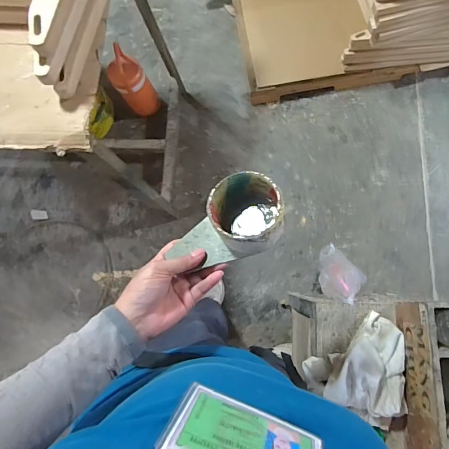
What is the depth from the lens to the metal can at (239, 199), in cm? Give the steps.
Opposite edges: (244, 171), (244, 257)
Physical span parallel to the image plane ≈ 9.8 cm
Span in pixels = 257 - 171 = 86 px
Focal length ≈ 360 px
Depth = focal length * physical span / span in pixels = 360 * 9.8 / 86 = 41.0 cm
